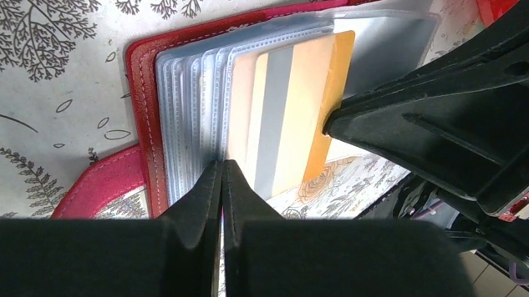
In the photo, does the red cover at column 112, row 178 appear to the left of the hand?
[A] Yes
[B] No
[A]
